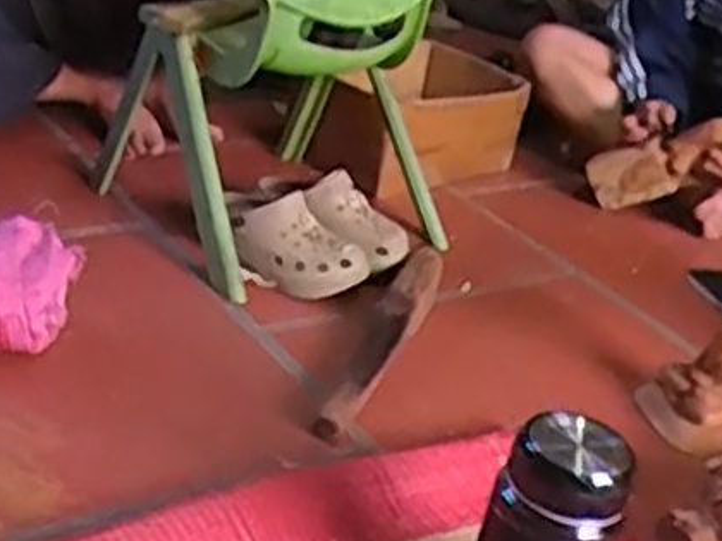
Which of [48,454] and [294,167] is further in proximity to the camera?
[294,167]

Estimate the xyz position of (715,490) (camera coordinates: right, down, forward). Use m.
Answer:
(0.318, 0.197, 1.025)

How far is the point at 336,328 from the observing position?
1.269 meters

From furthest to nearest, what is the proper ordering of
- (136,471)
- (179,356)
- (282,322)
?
1. (282,322)
2. (179,356)
3. (136,471)

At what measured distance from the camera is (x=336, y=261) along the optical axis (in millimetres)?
1303

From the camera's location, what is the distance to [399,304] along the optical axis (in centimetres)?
127.7

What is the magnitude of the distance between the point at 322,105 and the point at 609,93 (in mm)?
492

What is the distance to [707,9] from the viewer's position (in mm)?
1790

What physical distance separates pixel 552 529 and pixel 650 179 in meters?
0.963

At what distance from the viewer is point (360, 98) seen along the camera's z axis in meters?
1.512

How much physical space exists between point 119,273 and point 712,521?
0.678 metres

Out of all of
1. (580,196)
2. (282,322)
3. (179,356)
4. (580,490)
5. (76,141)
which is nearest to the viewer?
(580,490)

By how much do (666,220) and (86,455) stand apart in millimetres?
1015

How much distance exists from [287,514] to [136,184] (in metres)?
0.729

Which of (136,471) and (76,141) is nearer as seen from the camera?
(136,471)

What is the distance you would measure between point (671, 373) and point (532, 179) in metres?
0.606

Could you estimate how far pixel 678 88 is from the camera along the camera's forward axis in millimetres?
1844

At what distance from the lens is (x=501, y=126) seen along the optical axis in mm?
1709

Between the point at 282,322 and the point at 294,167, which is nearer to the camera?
the point at 282,322

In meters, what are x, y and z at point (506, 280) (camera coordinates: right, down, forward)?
(0.191, 0.013, 1.490)

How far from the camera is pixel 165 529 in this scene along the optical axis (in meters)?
0.901

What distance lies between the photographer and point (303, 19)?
1.218 m

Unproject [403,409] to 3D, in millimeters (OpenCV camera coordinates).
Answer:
(42, 139, 1135)
